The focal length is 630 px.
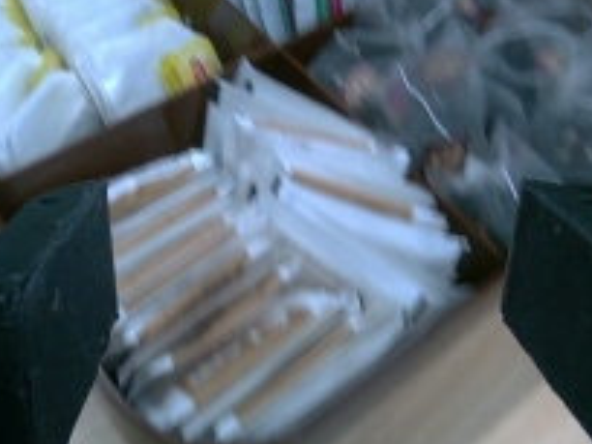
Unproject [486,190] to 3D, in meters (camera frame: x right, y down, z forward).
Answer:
(0.065, -0.011, 0.219)

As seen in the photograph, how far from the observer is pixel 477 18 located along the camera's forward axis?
0.27 m

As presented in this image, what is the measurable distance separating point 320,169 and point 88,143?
0.271 feet

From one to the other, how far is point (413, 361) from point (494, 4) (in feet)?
0.52

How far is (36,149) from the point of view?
236 mm

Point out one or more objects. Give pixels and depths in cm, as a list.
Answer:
- long stick packets (262, 300): 19.2 cm

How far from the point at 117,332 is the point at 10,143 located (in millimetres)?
96

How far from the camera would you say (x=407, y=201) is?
0.710 feet

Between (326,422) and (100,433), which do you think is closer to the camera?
(326,422)

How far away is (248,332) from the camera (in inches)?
7.30

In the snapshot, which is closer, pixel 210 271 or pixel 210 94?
pixel 210 271

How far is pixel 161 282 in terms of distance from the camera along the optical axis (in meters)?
0.19

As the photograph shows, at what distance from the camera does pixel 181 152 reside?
9.91 inches

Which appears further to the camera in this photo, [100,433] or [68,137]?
[68,137]

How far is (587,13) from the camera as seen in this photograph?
266mm

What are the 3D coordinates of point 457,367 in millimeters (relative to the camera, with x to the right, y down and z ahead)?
(61, 56, 242)

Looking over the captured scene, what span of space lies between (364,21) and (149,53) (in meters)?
0.09

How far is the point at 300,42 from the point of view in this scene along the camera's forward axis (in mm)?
260
